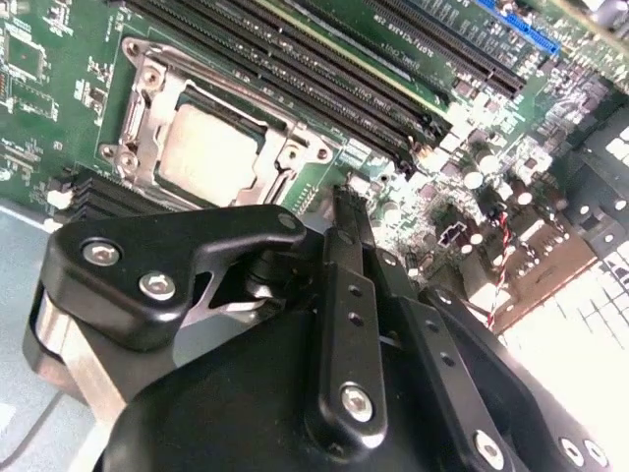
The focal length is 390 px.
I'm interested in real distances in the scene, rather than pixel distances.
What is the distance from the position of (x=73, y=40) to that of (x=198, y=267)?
14.6 centimetres

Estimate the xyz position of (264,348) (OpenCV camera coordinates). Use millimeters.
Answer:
(-9, 22, 74)

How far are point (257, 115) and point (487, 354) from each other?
134 millimetres

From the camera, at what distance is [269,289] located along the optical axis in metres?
0.112

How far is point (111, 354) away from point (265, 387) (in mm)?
28

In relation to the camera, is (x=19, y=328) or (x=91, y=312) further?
(x=19, y=328)

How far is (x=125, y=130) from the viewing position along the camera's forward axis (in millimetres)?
183

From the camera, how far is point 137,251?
0.077 metres

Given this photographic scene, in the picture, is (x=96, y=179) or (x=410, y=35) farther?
(x=96, y=179)

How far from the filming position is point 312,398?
6.4 cm

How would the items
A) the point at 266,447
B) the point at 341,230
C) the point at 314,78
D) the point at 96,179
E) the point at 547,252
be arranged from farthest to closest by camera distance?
the point at 96,179 > the point at 547,252 > the point at 314,78 > the point at 341,230 > the point at 266,447

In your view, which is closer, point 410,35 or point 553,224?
point 410,35

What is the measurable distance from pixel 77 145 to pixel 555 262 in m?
0.241

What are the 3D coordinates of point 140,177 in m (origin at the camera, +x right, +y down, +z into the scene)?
(-0.089, -0.029, 0.198)

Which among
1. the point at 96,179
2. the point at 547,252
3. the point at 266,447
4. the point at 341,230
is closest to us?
the point at 266,447

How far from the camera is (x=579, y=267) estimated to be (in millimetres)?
165

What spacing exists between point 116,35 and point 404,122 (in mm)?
130

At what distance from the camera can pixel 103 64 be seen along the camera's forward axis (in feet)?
0.566

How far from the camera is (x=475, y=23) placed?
14.8cm

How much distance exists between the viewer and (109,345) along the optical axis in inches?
2.71

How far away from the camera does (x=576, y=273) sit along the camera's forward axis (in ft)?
0.544

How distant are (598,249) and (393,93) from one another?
10.8 cm

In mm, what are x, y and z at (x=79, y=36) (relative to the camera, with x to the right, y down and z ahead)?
(-102, -86, 167)
